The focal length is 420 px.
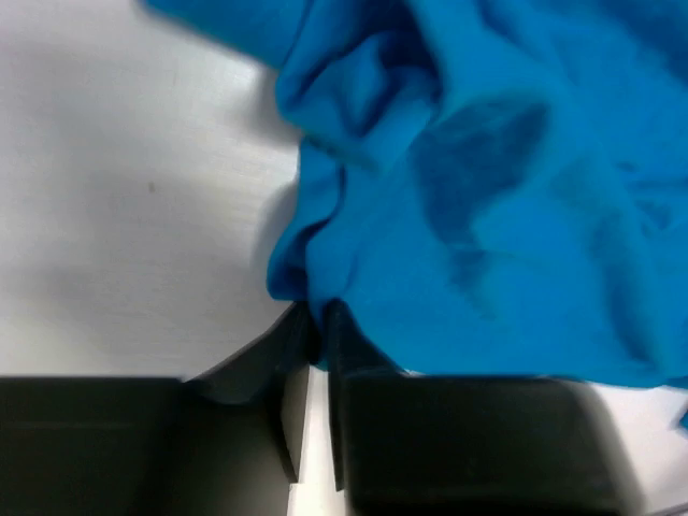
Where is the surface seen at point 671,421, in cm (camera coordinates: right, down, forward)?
(29.5, 14.0, 36.7)

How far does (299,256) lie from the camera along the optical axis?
0.14 m

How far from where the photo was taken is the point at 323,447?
20.1cm

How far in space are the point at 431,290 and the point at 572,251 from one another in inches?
2.78

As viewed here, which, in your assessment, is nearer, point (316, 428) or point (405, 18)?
point (405, 18)

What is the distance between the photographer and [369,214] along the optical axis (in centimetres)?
14.2

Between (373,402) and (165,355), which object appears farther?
(165,355)

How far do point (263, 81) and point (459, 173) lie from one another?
72 mm

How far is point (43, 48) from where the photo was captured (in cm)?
9.0

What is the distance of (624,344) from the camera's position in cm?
23.5

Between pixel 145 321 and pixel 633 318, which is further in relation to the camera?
pixel 633 318

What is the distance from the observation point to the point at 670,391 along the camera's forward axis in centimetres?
32.9

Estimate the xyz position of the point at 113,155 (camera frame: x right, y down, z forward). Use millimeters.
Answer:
(-56, -27, 105)

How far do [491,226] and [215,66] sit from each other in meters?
0.11

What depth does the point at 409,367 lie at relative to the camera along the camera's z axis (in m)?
0.19

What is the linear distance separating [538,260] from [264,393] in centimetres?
14.7

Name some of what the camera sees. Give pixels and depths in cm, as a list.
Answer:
- blue fabric [319,282]: 14.2 cm

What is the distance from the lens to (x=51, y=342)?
124 millimetres
